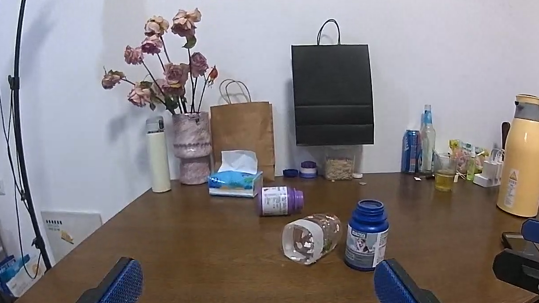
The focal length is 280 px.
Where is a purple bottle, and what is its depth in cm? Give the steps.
Pixel: (279, 200)
Edges: (258, 201), (303, 201)
Apparent size = 303 - 258 = 45 px
True size ≈ 9.9 cm
Distance from the camera = focal length × true size / apparent size = 280 × 9.9 / 45 = 61.6 cm
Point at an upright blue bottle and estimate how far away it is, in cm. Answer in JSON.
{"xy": [366, 237], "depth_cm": 36.2}
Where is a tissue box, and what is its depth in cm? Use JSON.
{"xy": [235, 182], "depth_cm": 73.9}
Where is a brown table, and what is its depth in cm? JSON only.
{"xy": [188, 253], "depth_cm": 45.9}
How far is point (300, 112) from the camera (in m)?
0.823
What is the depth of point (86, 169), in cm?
101.9
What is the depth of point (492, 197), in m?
0.615
